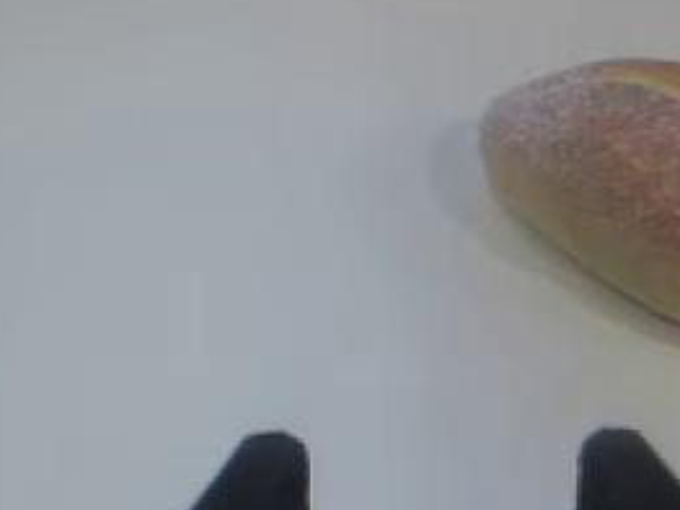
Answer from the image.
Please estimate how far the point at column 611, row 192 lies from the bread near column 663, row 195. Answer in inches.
0.6
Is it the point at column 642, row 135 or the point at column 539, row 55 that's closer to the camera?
point at column 642, row 135
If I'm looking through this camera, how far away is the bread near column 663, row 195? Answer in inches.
13.8
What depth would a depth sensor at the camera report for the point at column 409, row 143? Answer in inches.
17.0
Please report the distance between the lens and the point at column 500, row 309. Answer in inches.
15.5
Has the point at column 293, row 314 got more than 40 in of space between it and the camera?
No
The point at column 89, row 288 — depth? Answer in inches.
15.7
